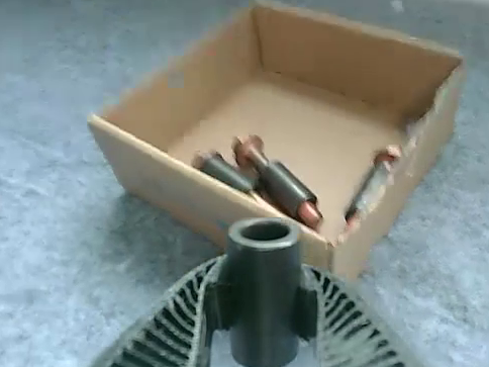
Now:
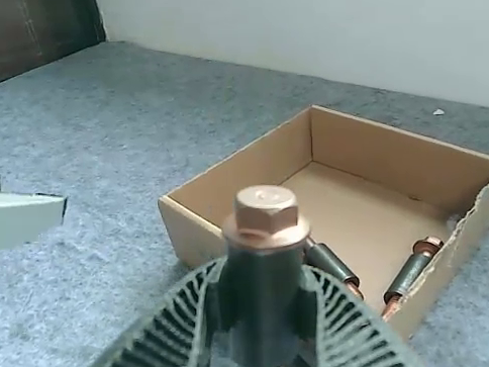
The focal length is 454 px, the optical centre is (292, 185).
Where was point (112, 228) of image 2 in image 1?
[48, 159]
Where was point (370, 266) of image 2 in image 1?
[328, 182]
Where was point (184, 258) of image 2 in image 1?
[131, 188]
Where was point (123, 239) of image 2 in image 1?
[62, 170]
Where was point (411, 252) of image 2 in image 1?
[370, 163]
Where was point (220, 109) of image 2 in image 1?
[157, 12]
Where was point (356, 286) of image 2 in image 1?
[314, 205]
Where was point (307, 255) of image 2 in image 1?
[262, 175]
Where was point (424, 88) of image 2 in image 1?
out of view
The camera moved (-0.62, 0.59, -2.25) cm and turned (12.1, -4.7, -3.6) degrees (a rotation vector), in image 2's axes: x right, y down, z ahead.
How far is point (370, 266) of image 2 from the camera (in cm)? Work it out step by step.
In image 1: (328, 182)
Lens distortion: small
With the camera's turn undone = (328, 182) rotated by (-12.1, 4.7, 3.6) degrees = (364, 283)
Disparity in y = 283 - 266 = 17 px
Pixels from centre = 283 - 185 = 98 px
Depth = (focal length × move down - pixels from centre × move ahead) / disparity = (454 × 0.59 - 98 × (-2.25)) / 17 = (267.86 - (-220.5)) / 17 = 488.36 / 17 = 28.7 cm
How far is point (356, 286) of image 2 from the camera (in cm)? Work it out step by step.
In image 1: (314, 205)
Lens distortion: small
With the camera's turn undone = (314, 205) rotated by (-12.1, 4.7, 3.6) degrees = (349, 307)
Disparity in y = 307 - 286 = 21 px
Pixels from centre = 307 - 185 = 122 px
Depth = (focal length × move down - pixels from centre × move ahead) / disparity = (454 × 0.59 - 122 × (-2.25)) / 21 = (267.86 - (-274.5)) / 21 = 542.36 / 21 = 25.8 cm
